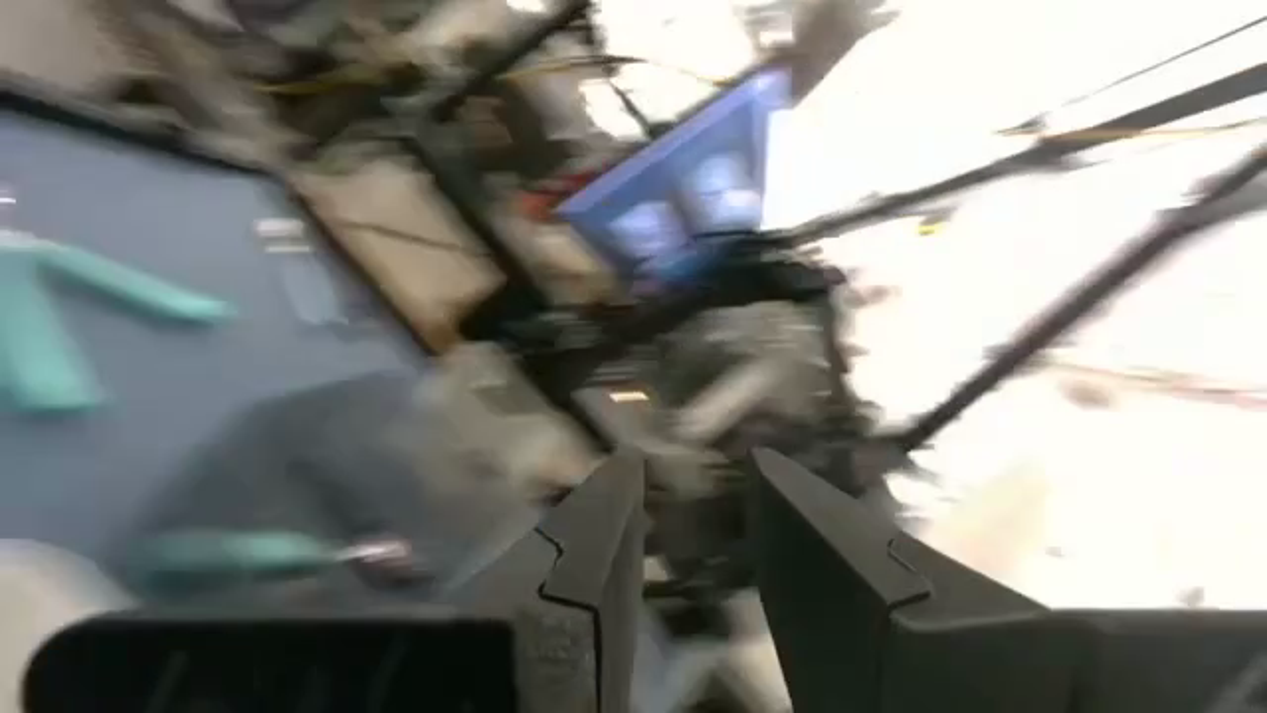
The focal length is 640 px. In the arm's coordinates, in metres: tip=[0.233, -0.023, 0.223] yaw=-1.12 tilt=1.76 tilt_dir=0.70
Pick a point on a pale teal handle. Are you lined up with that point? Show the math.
Pale teal handle: at (125, 284)
Where the gripper would land if lowered straight down: below the picture
Offset right in the picture ≈ -0.242 m
Offset up in the picture ≈ 0.275 m
Picture right, in the arm's axes = (cos(yaw), sin(yaw)) = (cos(-1.12), sin(-1.12)) = (0.436, -0.900)
Picture up, in the arm's axes = (-sin(yaw), cos(yaw)) = (0.900, 0.436)
Move = offset right · picture right + offset up · picture up = -0.242 · (0.436, -0.900) + 0.275 · (0.900, 0.436) = (0.142, 0.338) m
New position = tip + move = (0.233, -0.023) + (0.142, 0.338) = (0.375, 0.315) m
Length of the move = √(0.142² + 0.338²) = 0.367 m
Lined up (within 0.02 m)? 0.367 ≥ 0.02, so no
